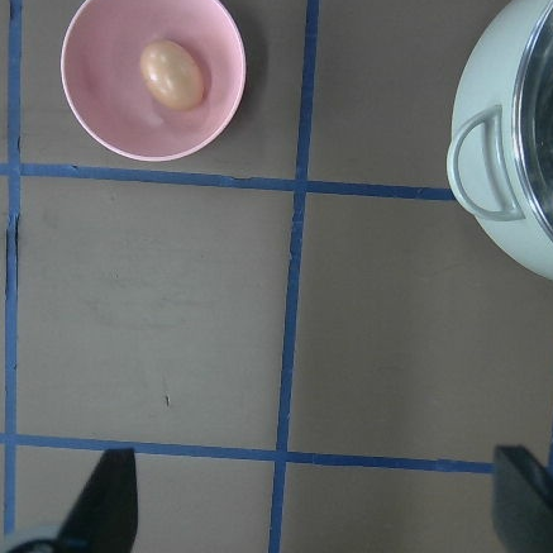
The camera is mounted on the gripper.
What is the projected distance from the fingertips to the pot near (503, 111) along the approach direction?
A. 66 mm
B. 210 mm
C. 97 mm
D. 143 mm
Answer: B
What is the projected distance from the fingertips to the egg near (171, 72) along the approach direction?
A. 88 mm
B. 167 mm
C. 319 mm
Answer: C
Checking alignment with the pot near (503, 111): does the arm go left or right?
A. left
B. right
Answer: B
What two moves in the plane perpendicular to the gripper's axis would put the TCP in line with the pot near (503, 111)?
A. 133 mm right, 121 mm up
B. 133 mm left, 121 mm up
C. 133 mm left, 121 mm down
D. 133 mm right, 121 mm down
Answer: A
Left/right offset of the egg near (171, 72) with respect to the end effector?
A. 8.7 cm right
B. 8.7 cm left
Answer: B
